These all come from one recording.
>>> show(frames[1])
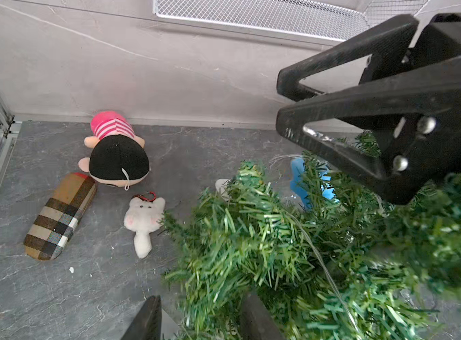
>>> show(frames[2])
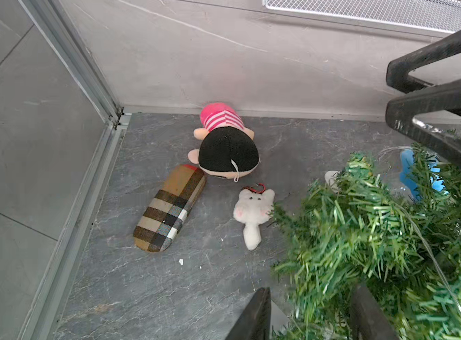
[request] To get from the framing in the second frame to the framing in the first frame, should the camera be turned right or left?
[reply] right
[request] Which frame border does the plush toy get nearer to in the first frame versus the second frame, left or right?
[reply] left
